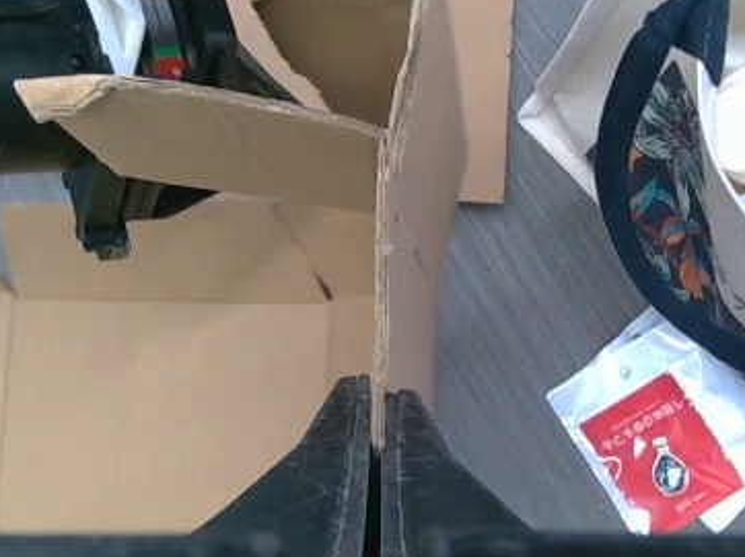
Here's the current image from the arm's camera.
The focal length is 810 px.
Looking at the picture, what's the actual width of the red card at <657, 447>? approx. 0.065 meters
